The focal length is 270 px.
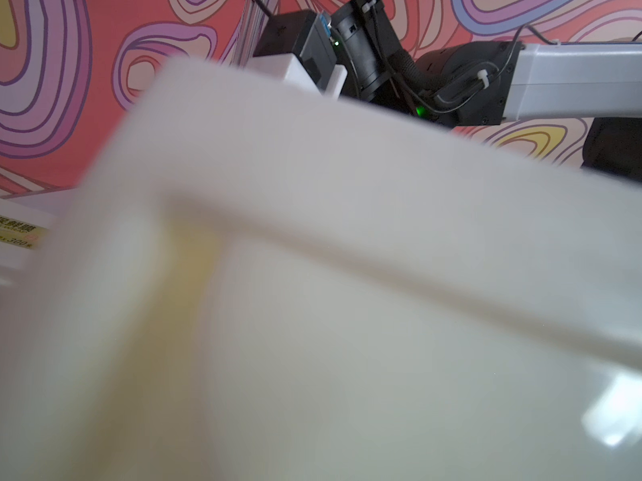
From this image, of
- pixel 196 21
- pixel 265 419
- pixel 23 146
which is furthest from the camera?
pixel 196 21

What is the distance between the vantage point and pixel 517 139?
1.893 feet

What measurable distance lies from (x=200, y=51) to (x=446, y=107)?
60.4 centimetres

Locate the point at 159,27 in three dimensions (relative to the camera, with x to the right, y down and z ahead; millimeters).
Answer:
(-303, -373, 492)

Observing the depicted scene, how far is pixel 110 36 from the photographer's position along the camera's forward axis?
429 millimetres

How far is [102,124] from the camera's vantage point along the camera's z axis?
0.48 metres

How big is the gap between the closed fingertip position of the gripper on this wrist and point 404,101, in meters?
0.24

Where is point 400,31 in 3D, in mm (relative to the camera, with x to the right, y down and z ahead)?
(170, -423, 575)

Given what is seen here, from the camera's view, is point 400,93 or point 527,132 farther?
point 527,132

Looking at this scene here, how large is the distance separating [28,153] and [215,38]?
0.43m

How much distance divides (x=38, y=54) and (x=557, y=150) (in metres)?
0.92

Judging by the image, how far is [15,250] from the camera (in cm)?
20.6

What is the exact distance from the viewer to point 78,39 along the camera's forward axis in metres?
0.39

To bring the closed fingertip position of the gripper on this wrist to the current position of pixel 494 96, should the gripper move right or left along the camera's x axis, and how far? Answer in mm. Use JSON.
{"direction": "right", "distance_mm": 153}

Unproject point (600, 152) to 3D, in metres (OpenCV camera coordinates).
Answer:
(0.317, -0.094, 0.307)

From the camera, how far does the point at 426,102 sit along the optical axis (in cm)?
22.9

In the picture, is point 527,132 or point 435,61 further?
point 527,132

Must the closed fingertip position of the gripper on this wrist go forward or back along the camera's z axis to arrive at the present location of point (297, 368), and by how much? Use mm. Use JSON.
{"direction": "back", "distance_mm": 44}

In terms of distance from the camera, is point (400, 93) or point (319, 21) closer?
point (319, 21)

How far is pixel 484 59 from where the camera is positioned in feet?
0.73

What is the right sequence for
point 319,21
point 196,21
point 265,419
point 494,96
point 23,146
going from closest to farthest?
point 265,419 → point 319,21 → point 494,96 → point 23,146 → point 196,21

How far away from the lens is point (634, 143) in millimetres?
281

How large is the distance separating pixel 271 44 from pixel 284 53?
0.01 metres

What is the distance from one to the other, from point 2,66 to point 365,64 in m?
0.47

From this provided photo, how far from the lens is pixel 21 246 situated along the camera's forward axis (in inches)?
8.27

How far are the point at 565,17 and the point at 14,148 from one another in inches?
37.66

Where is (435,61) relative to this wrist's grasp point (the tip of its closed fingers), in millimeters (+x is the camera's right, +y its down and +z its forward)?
(102, -197, 140)
